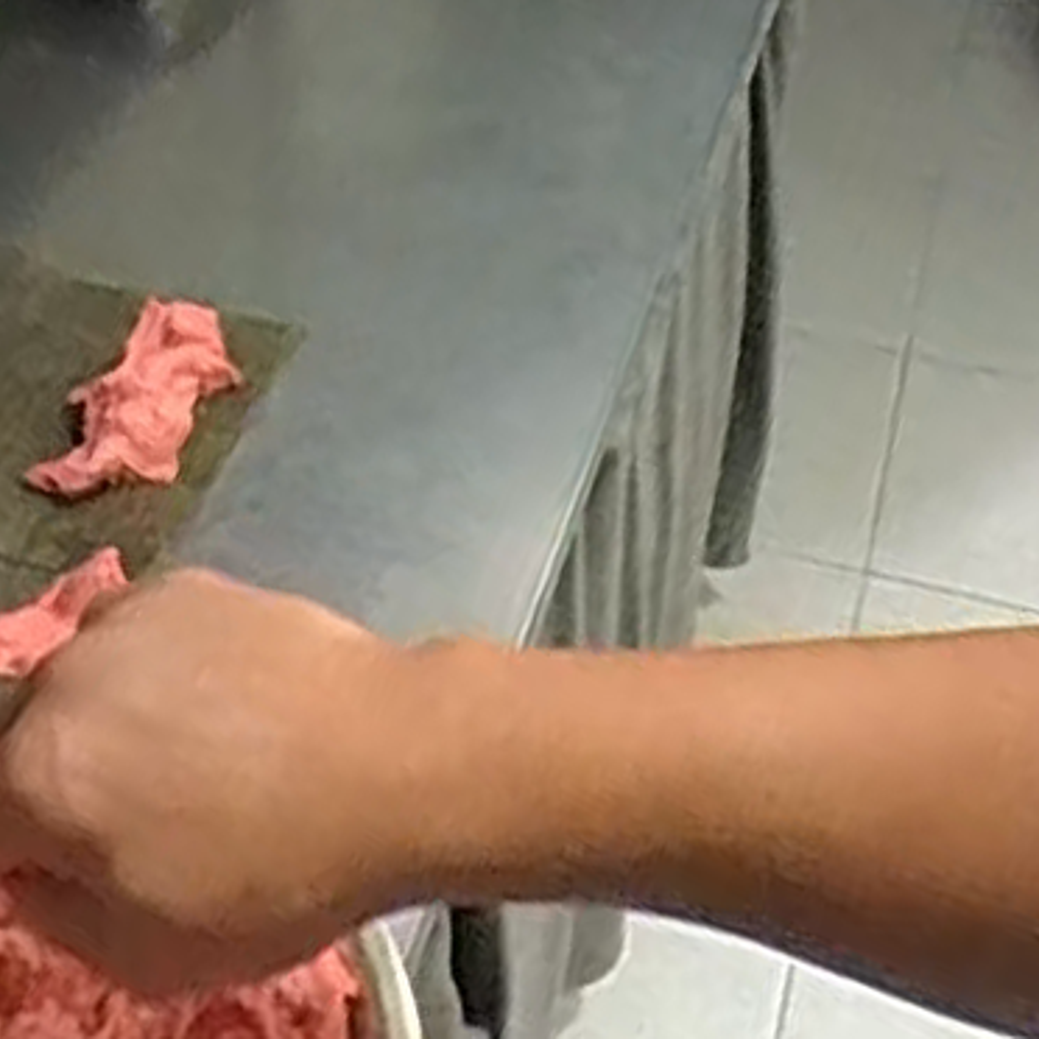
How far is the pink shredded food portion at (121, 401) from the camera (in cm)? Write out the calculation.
Edges: (202, 303), (70, 498)
Physical span ≈ 11.1 cm
Apparent span = √((202 - 70)² + (498 - 303)²) = 235 px
Focal length ≈ 1810 px
Depth = focal length · physical span / apparent span = 1810 · 11.1 / 235 = 85.5 cm
